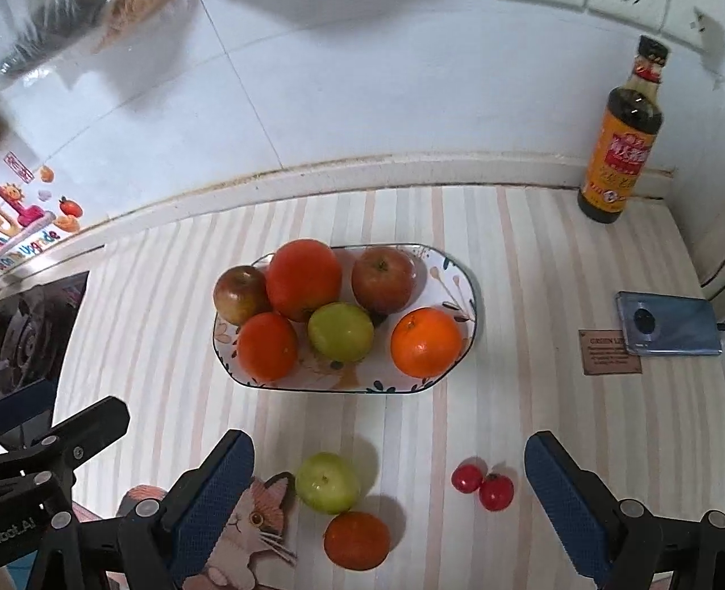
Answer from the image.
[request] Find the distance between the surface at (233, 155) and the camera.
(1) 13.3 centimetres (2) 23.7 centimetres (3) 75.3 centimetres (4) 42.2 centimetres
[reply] (4)
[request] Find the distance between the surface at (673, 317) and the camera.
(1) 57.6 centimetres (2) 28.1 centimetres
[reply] (2)
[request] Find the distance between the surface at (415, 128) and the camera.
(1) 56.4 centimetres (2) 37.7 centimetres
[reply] (2)
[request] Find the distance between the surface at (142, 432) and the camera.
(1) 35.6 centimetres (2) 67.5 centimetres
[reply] (1)
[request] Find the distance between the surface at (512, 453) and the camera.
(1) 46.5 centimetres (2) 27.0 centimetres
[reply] (2)
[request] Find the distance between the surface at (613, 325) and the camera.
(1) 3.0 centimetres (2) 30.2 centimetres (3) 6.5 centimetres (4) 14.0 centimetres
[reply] (2)
